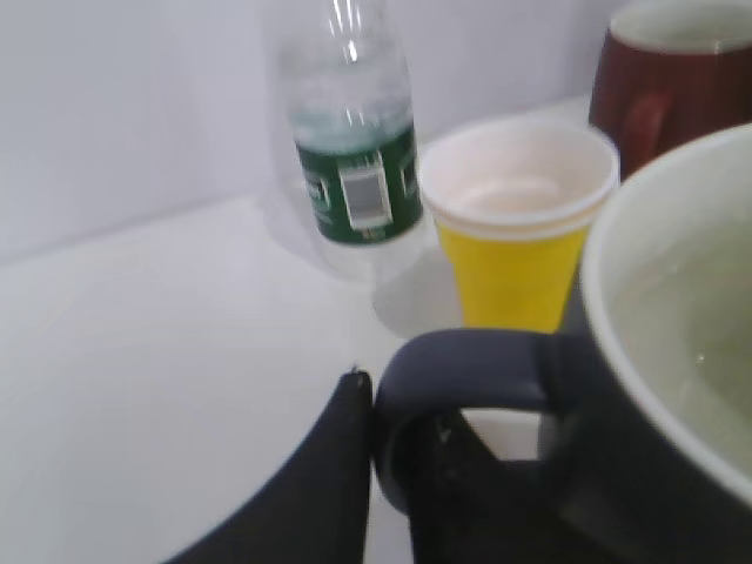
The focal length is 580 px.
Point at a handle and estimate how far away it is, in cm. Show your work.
Location: (643, 123)
Edges: (622, 129), (658, 139)
Size in the image = sqrt((658 - 622)^2 + (139 - 129)^2) = 37 px
Physical size: about 1.6 cm
Depth = focal length * physical size / size in the image = 580 * 1.6 / 37 = 25.1 cm
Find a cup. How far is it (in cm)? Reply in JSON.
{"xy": [515, 188], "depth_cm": 24.8}
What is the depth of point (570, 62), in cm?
42.3
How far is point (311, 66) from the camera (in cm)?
24.4
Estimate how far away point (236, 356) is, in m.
0.274
